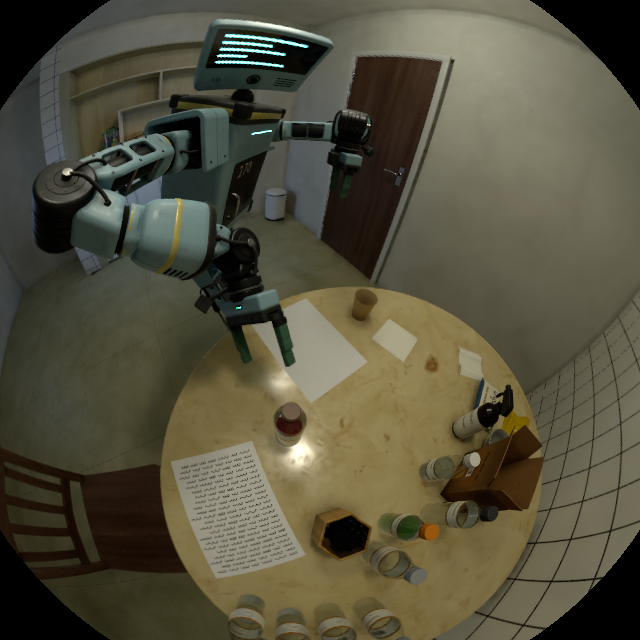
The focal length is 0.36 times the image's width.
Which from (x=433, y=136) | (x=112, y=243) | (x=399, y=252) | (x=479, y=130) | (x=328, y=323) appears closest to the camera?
(x=112, y=243)

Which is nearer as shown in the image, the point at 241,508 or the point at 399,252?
the point at 241,508

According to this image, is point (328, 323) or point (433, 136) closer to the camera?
point (328, 323)

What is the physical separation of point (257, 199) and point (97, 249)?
2.797m

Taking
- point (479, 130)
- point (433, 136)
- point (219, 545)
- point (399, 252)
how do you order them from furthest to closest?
point (399, 252) → point (433, 136) → point (479, 130) → point (219, 545)

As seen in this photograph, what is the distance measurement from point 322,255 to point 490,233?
1579 millimetres

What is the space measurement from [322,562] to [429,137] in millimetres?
2081

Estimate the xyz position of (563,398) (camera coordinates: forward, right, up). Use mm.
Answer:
(712, 1361, -439)

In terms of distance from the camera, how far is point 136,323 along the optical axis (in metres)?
1.406

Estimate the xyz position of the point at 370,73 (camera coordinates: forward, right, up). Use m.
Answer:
(1.023, 0.394, 1.926)

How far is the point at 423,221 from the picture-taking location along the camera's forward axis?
147.2 cm

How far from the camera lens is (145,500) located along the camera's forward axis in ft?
1.508

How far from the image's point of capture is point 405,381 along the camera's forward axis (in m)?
0.625

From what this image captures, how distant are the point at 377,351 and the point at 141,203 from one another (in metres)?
2.548

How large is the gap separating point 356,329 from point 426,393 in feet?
0.972

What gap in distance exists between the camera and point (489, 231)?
43.45 inches

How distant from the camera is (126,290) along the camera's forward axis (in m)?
1.588

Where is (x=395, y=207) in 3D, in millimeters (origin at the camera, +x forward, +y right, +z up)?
(1563, 580, 864)

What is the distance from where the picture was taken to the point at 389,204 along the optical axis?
5.224ft

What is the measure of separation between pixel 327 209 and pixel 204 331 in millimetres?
1651

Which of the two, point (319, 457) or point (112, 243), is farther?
point (319, 457)

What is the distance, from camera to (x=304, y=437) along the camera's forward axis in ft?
1.601

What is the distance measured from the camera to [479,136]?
83.5 centimetres
